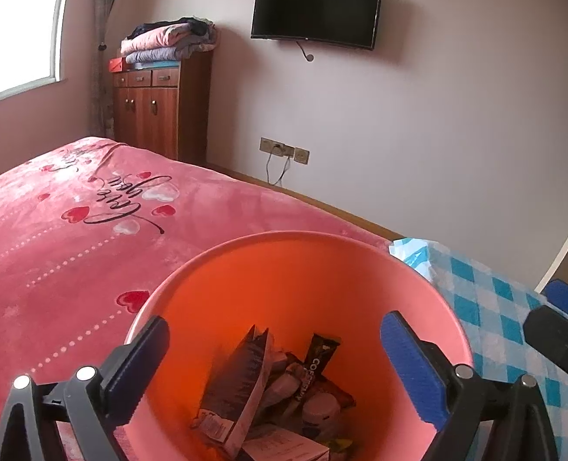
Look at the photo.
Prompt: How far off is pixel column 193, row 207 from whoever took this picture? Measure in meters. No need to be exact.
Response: 0.64 meters

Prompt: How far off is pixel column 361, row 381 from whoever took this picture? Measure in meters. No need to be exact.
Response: 0.25 meters

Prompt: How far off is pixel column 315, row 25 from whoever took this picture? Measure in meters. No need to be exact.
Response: 1.10 meters

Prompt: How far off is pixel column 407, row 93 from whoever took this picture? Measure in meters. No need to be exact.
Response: 1.15 meters

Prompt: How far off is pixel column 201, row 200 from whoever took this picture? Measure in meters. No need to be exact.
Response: 0.67 meters

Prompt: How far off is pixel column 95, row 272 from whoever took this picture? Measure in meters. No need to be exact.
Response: 0.41 meters

